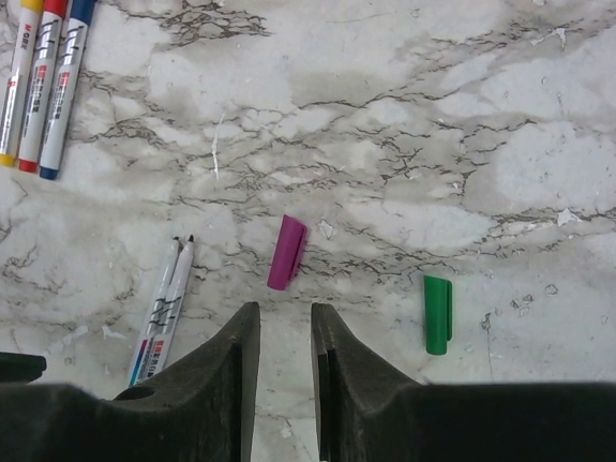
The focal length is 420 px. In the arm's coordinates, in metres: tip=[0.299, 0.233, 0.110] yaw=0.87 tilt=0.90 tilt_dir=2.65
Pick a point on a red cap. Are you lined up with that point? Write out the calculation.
Red cap: pixel (28, 166)
Going straight down, the gripper lands at: (331, 289)
Offset right in the picture ≈ -0.197 m
Offset up in the picture ≈ 0.078 m
Picture right, in the arm's axes = (cos(yaw), sin(yaw)) = (cos(0.87), sin(0.87)) = (0.645, 0.764)
Picture up, in the arm's axes = (-sin(yaw), cos(yaw)) = (-0.764, 0.645)
Move = offset right × picture right + offset up × picture up = -0.197 × (0.645, 0.764) + 0.078 × (-0.764, 0.645) = (-0.187, -0.100) m
Target = tip + move = (0.299, 0.233) + (-0.187, -0.100) = (0.112, 0.133) m
Length of the move = √((-0.187)² + (-0.100)²) = 0.212 m
Lined up (within 0.02 m)? 0.212 ≥ 0.02, so no
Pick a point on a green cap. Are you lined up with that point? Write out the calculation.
Green cap: pixel (437, 288)
Going straight down, the gripper lands at: (331, 289)
Offset right in the picture ≈ 0.058 m
Offset up in the picture ≈ 0.002 m
Picture right, in the arm's axes = (cos(yaw), sin(yaw)) = (cos(0.87), sin(0.87)) = (0.645, 0.764)
Picture up, in the arm's axes = (-sin(yaw), cos(yaw)) = (-0.764, 0.645)
Move = offset right × picture right + offset up × picture up = 0.058 × (0.645, 0.764) + 0.002 × (-0.764, 0.645) = (0.036, 0.046) m
Target = tip + move = (0.299, 0.233) + (0.036, 0.046) = (0.335, 0.279) m
Length of the move = √(0.036² + 0.046²) = 0.058 m
Lined up (within 0.02 m)? 0.058 ≥ 0.02, so no
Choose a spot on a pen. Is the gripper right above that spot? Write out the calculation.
Pen: pixel (14, 104)
Going straight down, the gripper lands at: (331, 289)
Offset right in the picture ≈ -0.203 m
Offset up in the picture ≈ 0.118 m
Picture right, in the arm's axes = (cos(yaw), sin(yaw)) = (cos(0.87), sin(0.87)) = (0.645, 0.764)
Picture up, in the arm's axes = (-sin(yaw), cos(yaw)) = (-0.764, 0.645)
Move = offset right × picture right + offset up × picture up = -0.203 × (0.645, 0.764) + 0.118 × (-0.764, 0.645) = (-0.221, -0.079) m
Target = tip + move = (0.299, 0.233) + (-0.221, -0.079) = (0.078, 0.154) m
Length of the move = √((-0.221)² + (-0.079)²) = 0.235 m
Lined up (within 0.02 m)? 0.235 ≥ 0.02, so no
